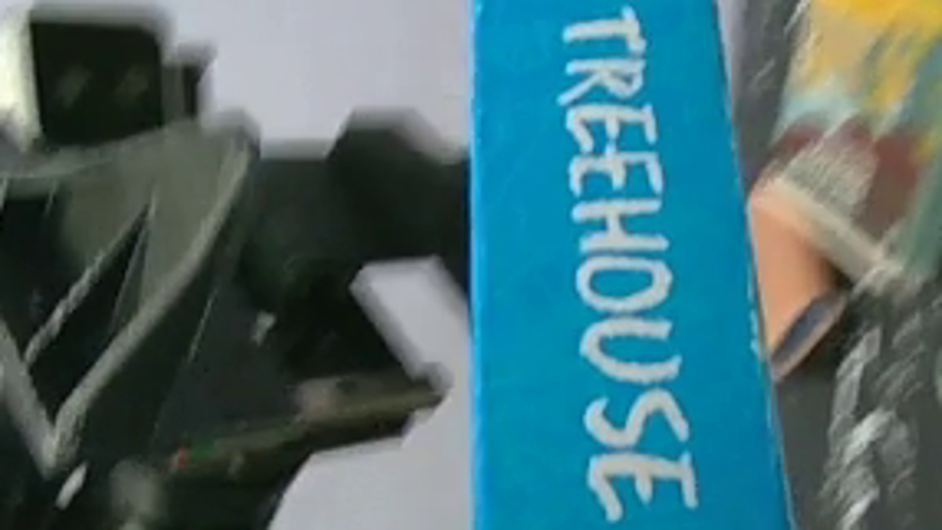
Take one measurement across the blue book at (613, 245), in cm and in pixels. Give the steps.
True size ≈ 2.1 cm
Edges: (471, 254), (747, 237)
Apparent size = √((747 − 471)² + (254 − 237)²) = 277 px
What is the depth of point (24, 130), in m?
0.348
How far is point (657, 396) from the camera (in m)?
0.091
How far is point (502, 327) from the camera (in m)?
0.094
